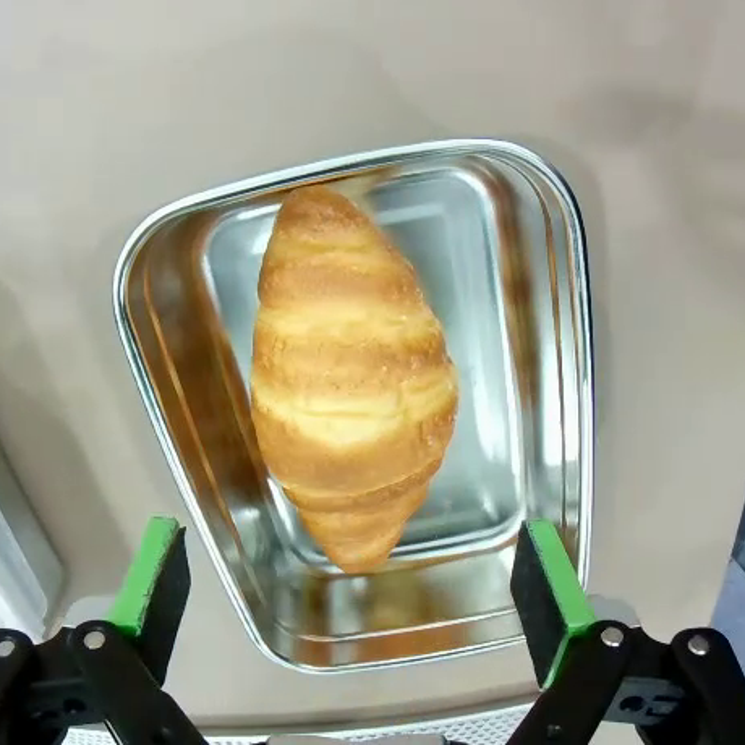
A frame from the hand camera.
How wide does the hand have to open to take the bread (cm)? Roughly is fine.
7 cm

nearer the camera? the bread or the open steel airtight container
the bread

